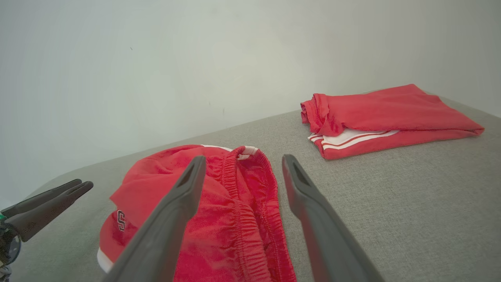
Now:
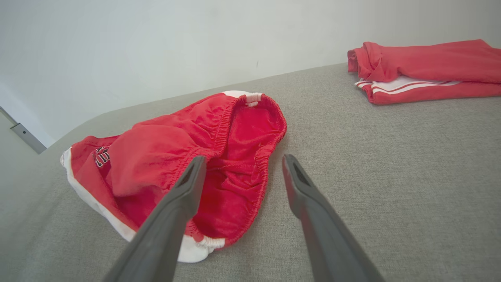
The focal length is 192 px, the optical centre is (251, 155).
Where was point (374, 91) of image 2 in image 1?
[324, 147]
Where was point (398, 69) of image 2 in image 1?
[343, 123]
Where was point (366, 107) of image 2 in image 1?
[319, 163]
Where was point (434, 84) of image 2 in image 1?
[376, 134]
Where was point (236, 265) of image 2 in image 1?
out of view
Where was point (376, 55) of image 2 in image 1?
[324, 109]
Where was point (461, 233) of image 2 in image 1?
out of view
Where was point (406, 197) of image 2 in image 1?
hidden
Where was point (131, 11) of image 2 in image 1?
[92, 72]
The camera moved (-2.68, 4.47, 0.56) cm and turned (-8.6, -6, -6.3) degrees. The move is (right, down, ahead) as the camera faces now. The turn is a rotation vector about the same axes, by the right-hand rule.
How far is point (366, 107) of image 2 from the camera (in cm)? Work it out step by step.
Same point in image 1: (319, 163)
Lens distortion: small
With the camera's turn undone = (319, 163) rotated by (8.6, 6, 6.3) degrees = (343, 143)
Parallax in y = 143 - 107 = 36 px
Pixels from centre = 143 - 155 = -12 px
Depth = (focal length × move down - pixels from centre × move ahead) / parallax = (192 × 4.47 - (-12) × 0.56) / 36 = (858.24 - (-6.72)) / 36 = 864.96 / 36 = 24.0 cm
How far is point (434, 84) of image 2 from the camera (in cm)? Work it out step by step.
Same point in image 1: (376, 134)
Lens distortion: too large to triangulate
Estimated depth ≈ 23.2 cm
